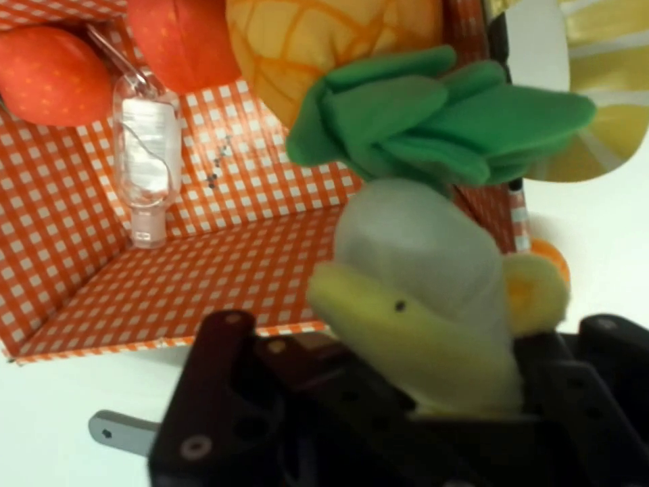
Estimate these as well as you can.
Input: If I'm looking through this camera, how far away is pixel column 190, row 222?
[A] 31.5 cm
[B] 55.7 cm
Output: A
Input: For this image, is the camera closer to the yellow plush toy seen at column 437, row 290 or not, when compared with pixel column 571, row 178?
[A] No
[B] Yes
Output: B
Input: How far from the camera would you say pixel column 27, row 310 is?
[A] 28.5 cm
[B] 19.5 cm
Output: A
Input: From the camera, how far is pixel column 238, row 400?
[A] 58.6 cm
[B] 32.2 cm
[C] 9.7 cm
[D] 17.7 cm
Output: C
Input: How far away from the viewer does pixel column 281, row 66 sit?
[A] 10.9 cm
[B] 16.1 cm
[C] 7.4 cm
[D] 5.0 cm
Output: B
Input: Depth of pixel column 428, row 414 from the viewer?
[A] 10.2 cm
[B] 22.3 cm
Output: A
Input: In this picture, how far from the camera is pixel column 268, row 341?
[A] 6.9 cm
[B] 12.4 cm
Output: B
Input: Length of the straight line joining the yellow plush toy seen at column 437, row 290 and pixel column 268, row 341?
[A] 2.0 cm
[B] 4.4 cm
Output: B
